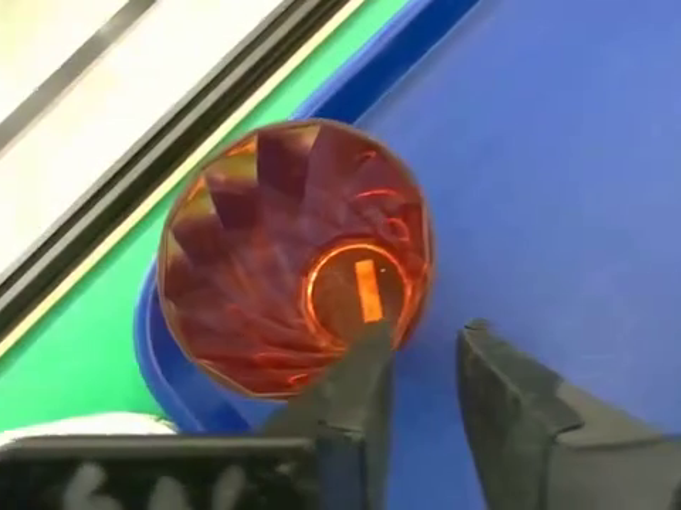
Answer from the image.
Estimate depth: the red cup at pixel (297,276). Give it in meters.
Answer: 0.173 m
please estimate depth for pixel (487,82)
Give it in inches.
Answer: 10.3 in
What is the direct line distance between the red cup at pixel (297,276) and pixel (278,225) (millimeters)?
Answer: 20 mm
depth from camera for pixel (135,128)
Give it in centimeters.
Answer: 30.8 cm
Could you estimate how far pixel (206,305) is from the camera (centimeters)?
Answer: 16.7 cm
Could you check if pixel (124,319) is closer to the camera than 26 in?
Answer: yes
